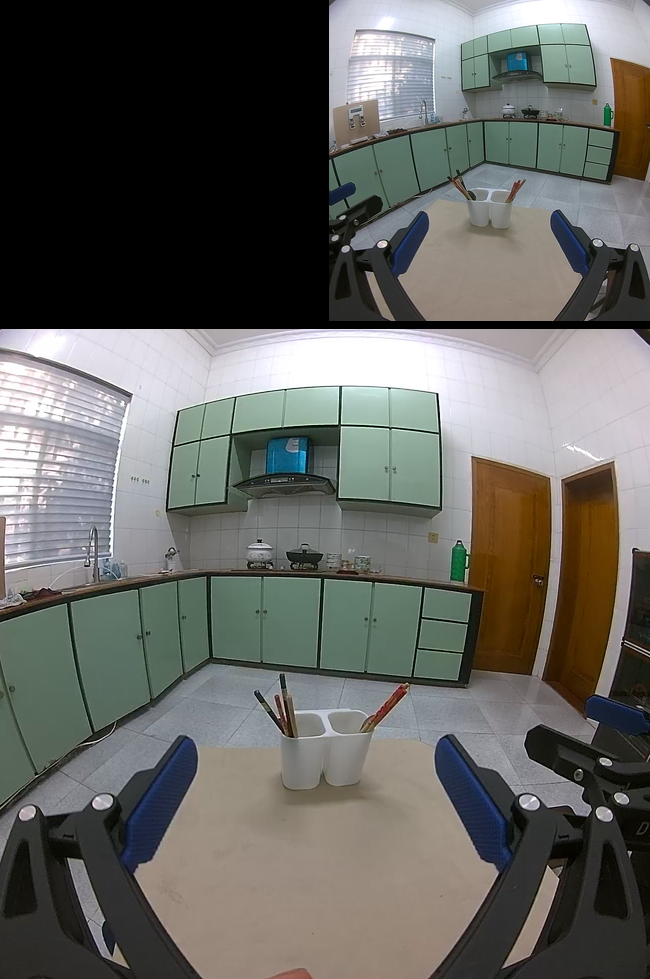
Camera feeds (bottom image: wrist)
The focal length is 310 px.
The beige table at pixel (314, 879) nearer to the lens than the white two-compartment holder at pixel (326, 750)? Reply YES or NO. YES.
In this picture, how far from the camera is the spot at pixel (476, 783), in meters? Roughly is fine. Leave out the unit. 0.09
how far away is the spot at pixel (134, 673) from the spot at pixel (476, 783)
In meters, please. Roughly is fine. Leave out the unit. 1.83
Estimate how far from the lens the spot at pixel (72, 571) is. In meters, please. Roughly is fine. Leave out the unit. 1.42
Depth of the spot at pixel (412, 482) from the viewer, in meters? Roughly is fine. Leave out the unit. 1.97
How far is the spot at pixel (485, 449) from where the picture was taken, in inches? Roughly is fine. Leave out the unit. 85
